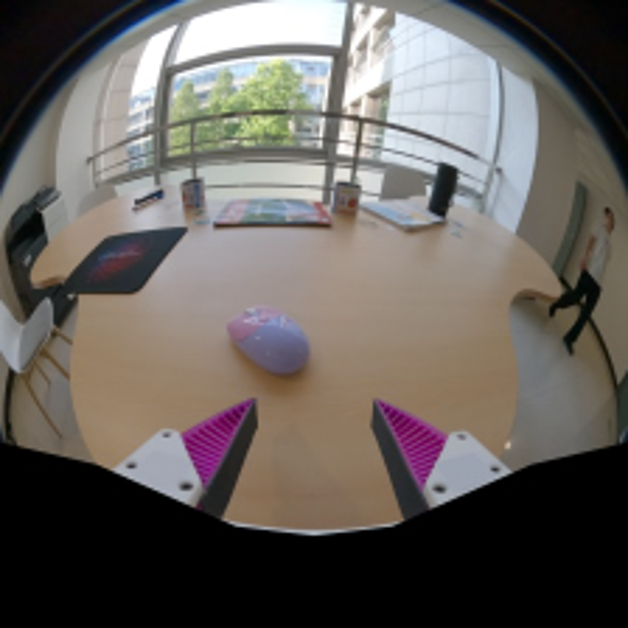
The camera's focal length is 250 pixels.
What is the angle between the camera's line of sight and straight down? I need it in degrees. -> 47
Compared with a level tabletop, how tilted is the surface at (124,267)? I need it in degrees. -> 1
